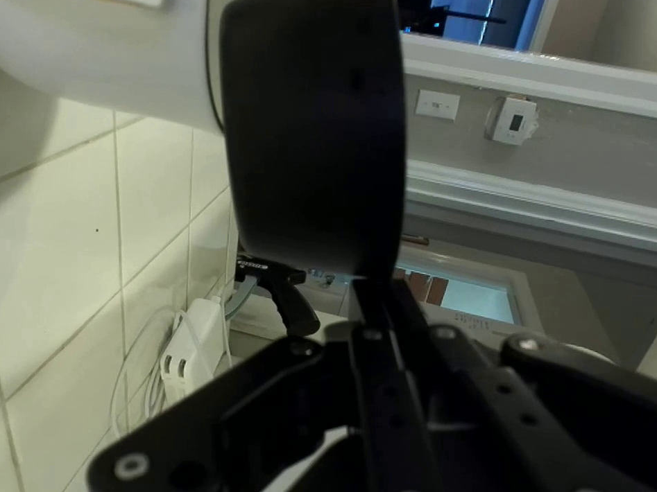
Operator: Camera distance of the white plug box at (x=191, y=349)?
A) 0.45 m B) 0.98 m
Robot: A)
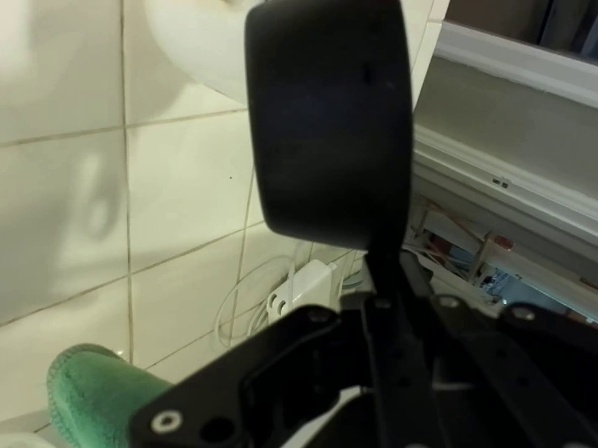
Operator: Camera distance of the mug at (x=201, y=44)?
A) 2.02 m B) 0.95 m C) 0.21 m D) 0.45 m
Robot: C)
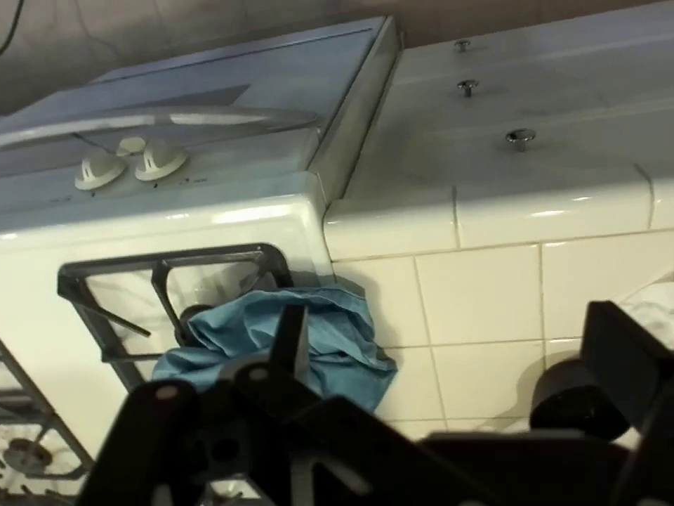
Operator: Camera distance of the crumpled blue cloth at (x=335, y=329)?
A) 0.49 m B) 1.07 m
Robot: A)
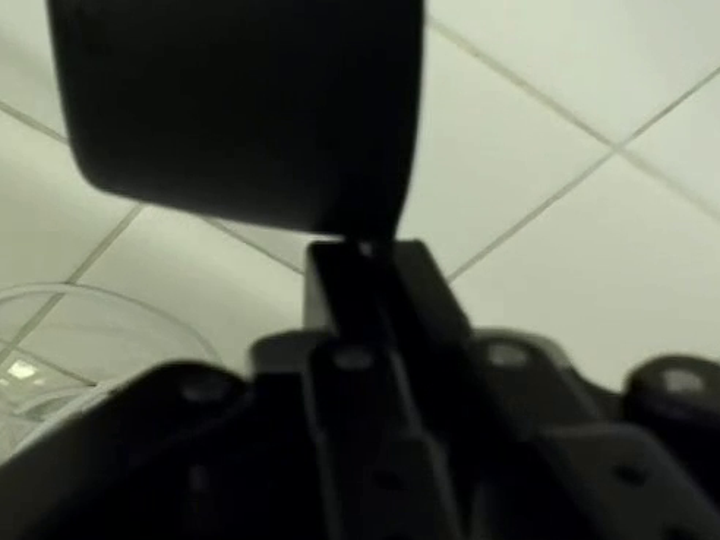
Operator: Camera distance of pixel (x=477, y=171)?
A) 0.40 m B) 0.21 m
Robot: A)
